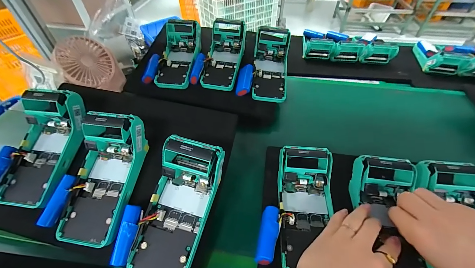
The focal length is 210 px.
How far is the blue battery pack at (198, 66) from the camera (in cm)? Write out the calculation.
Endpoints: (203, 53), (191, 84)
True size ≈ 7.3 cm
Size in the image = √((203 - 191)² + (84 - 53)²) = 33 px
Depth = focal length · true size / size in the image = 210 · 7.3 / 33 = 46.5 cm
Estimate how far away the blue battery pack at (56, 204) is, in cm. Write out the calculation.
Endpoints: (72, 175), (42, 227)
True size ≈ 7.8 cm
Size in the image = √((72 - 42)² + (227 - 175)²) = 60 px
Depth = focal length · true size / size in the image = 210 · 7.8 / 60 = 27.3 cm
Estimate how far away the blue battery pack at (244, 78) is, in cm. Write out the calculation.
Endpoints: (248, 64), (242, 96)
True size ≈ 7.1 cm
Size in the image = √((248 - 242)² + (96 - 64)²) = 33 px
Depth = focal length · true size / size in the image = 210 · 7.1 / 33 = 45.2 cm
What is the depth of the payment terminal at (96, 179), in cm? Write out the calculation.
Endpoints: (120, 114), (89, 247)
True size ≈ 19.0 cm
Size in the image = √((120 - 89)² + (247 - 114)²) = 137 px
Depth = focal length · true size / size in the image = 210 · 19.0 / 137 = 29.1 cm
